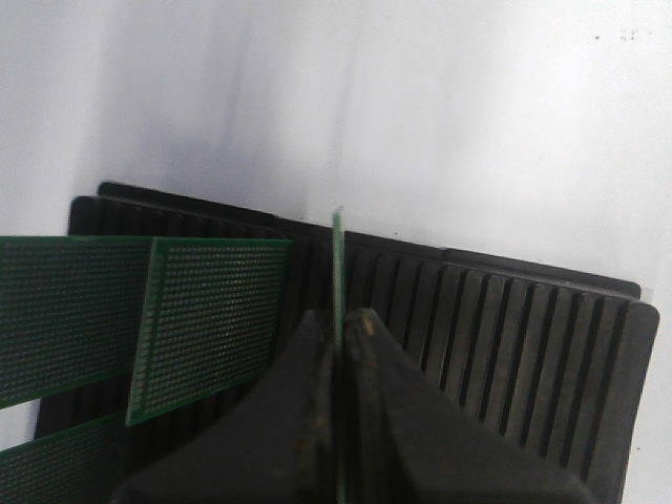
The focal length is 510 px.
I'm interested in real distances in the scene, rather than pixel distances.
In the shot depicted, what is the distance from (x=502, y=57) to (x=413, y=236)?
0.327ft

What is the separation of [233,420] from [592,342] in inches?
7.35

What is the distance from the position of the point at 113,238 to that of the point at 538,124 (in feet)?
0.661

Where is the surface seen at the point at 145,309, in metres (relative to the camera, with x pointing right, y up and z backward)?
(-0.059, -0.025, -0.158)

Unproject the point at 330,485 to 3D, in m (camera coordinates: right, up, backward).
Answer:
(-0.001, -0.036, -0.073)

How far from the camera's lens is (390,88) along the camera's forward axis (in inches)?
10.30

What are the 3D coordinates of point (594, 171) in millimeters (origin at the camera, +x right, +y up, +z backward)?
(125, 28, -251)

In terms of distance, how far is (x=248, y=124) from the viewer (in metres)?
0.266

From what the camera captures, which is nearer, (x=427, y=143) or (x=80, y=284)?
(x=80, y=284)

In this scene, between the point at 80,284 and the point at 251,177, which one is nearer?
the point at 80,284

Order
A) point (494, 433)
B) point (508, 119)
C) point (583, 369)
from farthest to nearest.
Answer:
1. point (508, 119)
2. point (583, 369)
3. point (494, 433)

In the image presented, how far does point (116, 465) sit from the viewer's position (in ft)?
0.756

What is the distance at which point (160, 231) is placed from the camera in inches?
9.12

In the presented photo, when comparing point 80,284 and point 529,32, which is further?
point 529,32

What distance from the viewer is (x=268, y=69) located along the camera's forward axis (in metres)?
0.267

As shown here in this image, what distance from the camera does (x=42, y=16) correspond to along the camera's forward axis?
27.8 cm

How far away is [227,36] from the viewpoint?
0.885 ft

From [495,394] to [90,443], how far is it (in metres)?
0.170

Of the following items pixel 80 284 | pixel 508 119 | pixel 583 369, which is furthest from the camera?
pixel 508 119

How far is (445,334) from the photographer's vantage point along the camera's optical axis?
0.721 ft

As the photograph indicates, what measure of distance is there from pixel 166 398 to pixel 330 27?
0.631 ft

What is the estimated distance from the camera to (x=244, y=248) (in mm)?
197

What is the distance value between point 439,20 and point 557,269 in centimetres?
13.6
